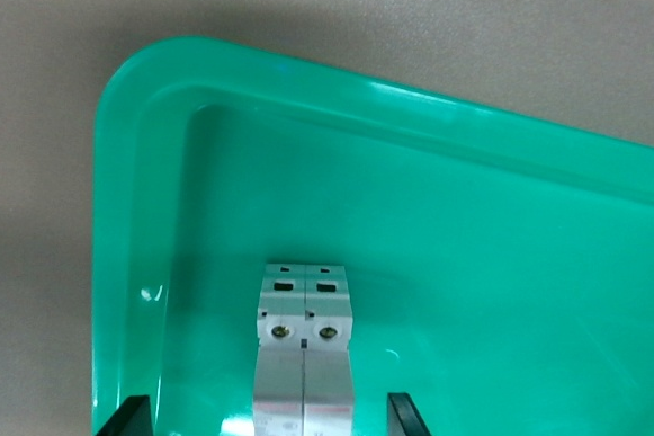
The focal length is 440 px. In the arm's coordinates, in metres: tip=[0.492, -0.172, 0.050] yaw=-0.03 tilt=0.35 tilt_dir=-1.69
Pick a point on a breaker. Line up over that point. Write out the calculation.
Breaker: pixel (303, 397)
Going straight down, the gripper lands at: (268, 404)
Error right in the image ≈ 0.014 m
Error up in the image ≈ 0.010 m
Image right, in the arm's axes = (cos(yaw), sin(yaw)) = (cos(-0.03), sin(-0.03)) = (1.000, -0.030)
Image up, in the arm's axes = (-sin(yaw), cos(yaw)) = (0.030, 1.000)
Move = error right · image right + error up · image up = 0.014 · (1.000, -0.030) + 0.010 · (0.030, 1.000) = (0.014, 0.010) m
Target = tip + move = (0.492, -0.172) + (0.014, 0.010) = (0.506, -0.162) m
Length of the move = √(0.014² + 0.010²) = 0.017 m
Already lined up (within 0.02 m)? 0.017 < 0.02, so yes
